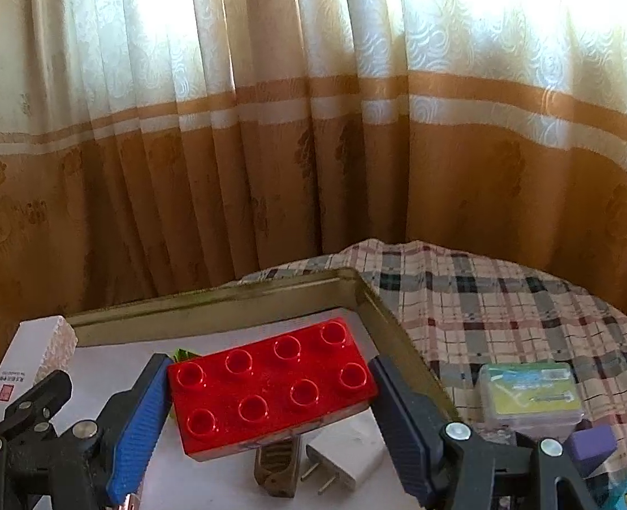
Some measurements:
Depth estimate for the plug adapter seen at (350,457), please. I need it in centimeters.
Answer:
About 16.1 cm
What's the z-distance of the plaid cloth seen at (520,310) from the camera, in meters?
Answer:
About 0.284 m
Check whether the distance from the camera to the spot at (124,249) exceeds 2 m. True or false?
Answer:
False
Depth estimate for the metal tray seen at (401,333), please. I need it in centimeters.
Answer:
About 21.6 cm
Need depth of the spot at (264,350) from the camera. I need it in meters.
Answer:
About 0.108 m
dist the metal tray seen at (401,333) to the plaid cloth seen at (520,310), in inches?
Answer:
About 6.1 in
